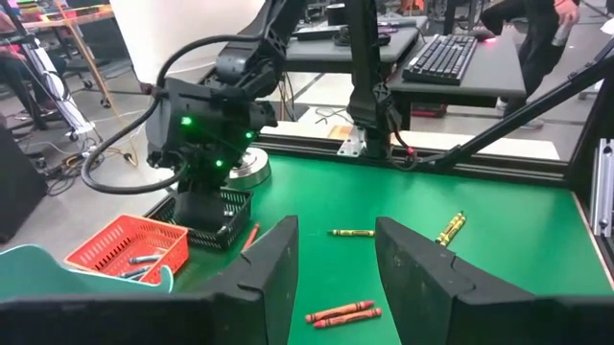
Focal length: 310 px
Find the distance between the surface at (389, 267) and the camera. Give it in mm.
The depth is 90 mm.
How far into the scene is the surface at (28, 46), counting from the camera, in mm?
Around 2637 mm.
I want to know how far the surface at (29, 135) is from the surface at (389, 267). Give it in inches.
Best guess: 166.6 in.
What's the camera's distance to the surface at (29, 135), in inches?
The depth is 123.8 in.
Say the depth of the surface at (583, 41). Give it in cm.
It's roughly 323.6 cm from the lens.
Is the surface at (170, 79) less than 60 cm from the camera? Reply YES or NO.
YES.
